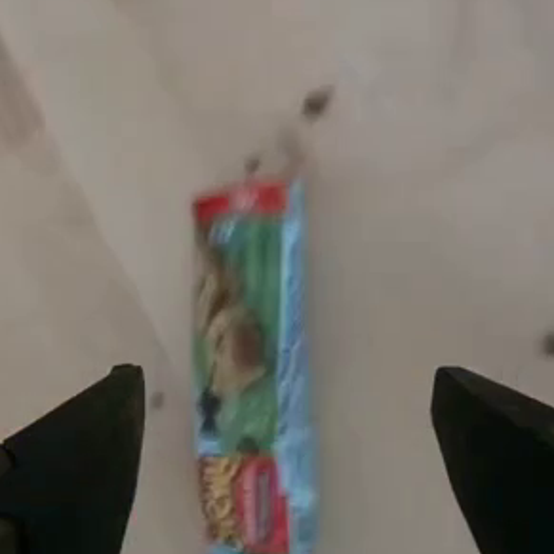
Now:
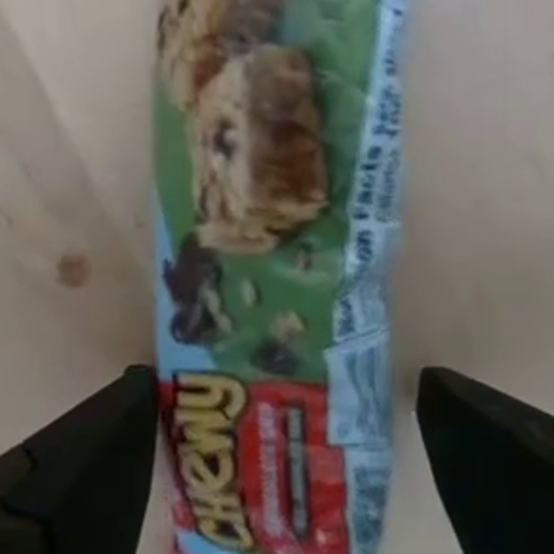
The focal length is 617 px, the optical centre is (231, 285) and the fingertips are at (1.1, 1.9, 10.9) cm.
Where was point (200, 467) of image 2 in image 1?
[215, 506]
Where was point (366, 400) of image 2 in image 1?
[294, 470]
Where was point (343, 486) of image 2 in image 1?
[285, 513]
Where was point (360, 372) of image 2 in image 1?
[291, 455]
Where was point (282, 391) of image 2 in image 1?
[254, 463]
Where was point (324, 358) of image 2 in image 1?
[272, 447]
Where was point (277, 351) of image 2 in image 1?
[248, 442]
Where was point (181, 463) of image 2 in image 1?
[206, 504]
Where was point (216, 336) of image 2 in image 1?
[220, 435]
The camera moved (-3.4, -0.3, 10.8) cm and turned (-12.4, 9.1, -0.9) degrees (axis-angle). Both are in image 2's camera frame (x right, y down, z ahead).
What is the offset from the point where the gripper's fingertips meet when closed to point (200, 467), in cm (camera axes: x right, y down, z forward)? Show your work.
Match in image 1: (215, 506)
Lens distortion: small
Corrected for the turn = (215, 506) rotated by (12.4, -9.1, 0.9) degrees = (116, 365)
Disparity in y = 365 - 467 = -102 px
Pixels from centre = 365 - 285 = 80 px
Depth = (focal length * move down - pixels from centre * move ahead) / disparity = (617 * (-0.3) - 80 * 10.8) / (-102) = (-185.1 - 864) / (-102) = -1049.1 / (-102) = 10.3 cm
Right of the camera = (x - centre x) * depth / focal length = (200 - 231) * 10.3 / 617 = -0.5 cm
Down from the camera = (y - centre y) * depth / focal length = (467 - 285) * 10.3 / 617 = 3.0 cm
Offset = (right, down, depth) - fingertips = (-0.5, 3.0, 10.3) - (1.1, 1.9, 10.9) = (-1.6, 1.1, -0.6) cm
Between the fingers? yes
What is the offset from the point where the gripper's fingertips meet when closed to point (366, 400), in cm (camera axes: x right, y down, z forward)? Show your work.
Match in image 1: (294, 470)
Lens distortion: small
Corrected for the turn = (294, 470) rotated by (12.4, -9.1, 0.9) degrees = (193, 331)
Disparity in x = 193 - 366 = -173 px
Pixels from centre = 193 - 231 = -38 px
Depth = (focal length * move right - pixels from centre * move ahead) / disparity = (617 * (-3.4) - (-38) * 10.8) / (-173) = (-2097.8 - (-410.4)) / (-173) = -1687.4 / (-173) = 9.8 cm
Right of the camera = (x - centre x) * depth / focal length = (366 - 231) * 9.8 / 617 = 2.1 cm
Down from the camera = (y - centre y) * depth / focal length = (400 - 285) * 9.8 / 617 = 1.8 cm
Offset = (right, down, depth) - fingertips = (2.1, 1.8, 9.8) - (1.1, 1.9, 10.9) = (1.0, -0.1, -1.1) cm
Between the fingers? yes
